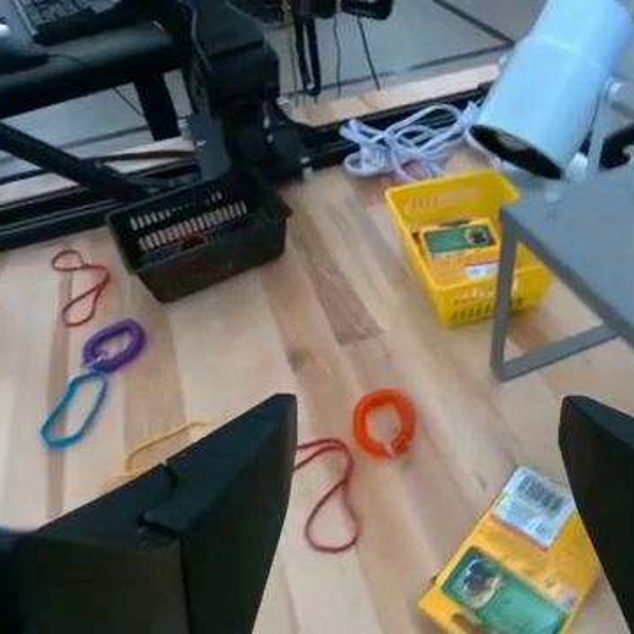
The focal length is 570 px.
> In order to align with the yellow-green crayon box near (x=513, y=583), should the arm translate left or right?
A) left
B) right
B
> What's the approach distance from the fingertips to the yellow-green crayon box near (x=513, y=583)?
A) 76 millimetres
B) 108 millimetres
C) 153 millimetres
C
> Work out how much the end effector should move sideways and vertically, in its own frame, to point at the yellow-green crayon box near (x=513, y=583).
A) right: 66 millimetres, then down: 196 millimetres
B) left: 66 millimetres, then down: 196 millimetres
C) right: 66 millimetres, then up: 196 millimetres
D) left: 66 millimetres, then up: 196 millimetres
A
